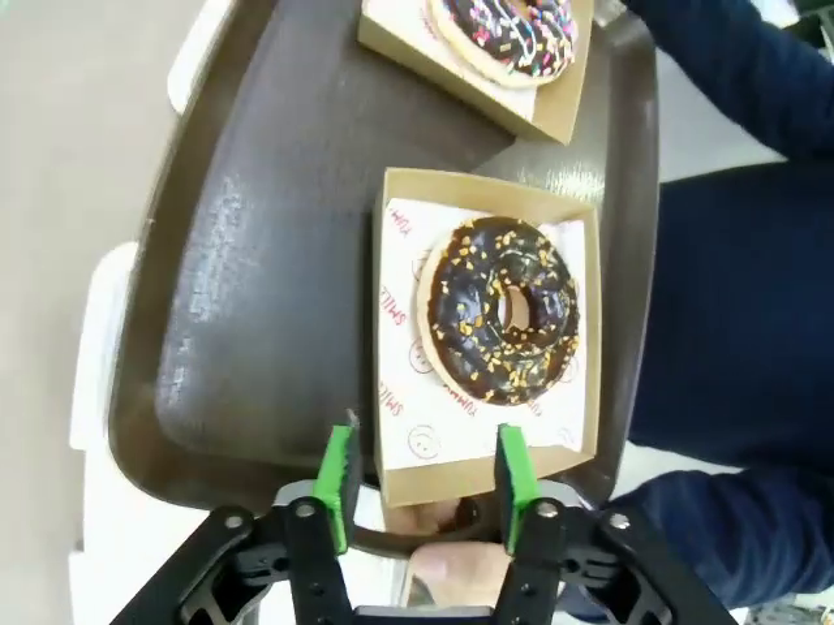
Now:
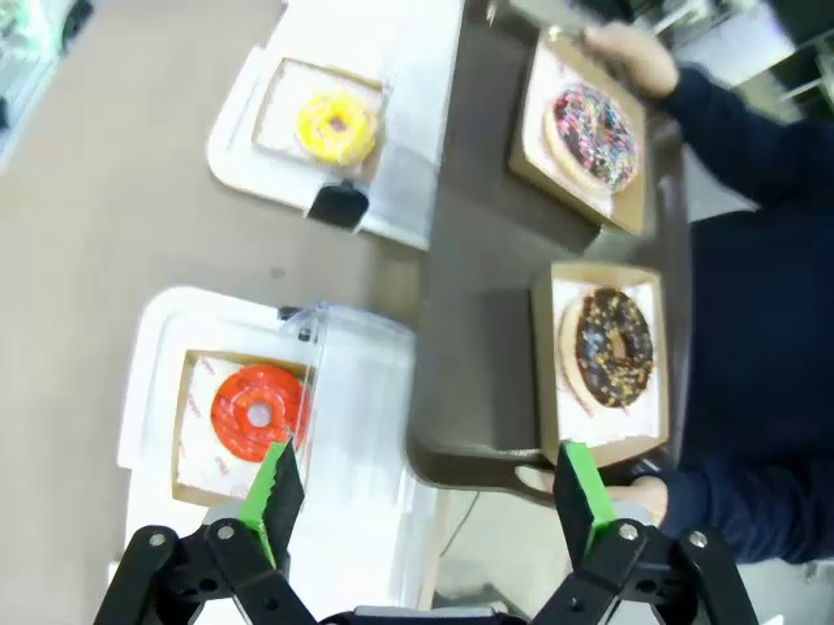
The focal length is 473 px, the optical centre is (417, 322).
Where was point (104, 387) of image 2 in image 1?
[54, 359]
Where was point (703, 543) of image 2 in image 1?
on the gripper
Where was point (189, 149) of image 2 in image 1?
[149, 82]
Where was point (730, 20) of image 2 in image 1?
out of view
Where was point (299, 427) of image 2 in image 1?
hidden
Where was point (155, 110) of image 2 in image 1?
[113, 39]
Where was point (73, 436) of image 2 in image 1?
[23, 415]
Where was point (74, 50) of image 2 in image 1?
out of view
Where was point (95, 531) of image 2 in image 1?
[53, 518]
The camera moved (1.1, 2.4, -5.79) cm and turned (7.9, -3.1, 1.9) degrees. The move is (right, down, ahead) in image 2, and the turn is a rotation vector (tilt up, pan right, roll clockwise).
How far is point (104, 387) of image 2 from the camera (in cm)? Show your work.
Same point in image 1: (54, 359)
Lens distortion: too large to triangulate
Depth by eye ≈ 38.8 cm
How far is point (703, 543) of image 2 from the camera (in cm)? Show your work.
Same point in image 1: it moves with the camera, so can't triangulate
Depth by eye ≈ 8.2 cm
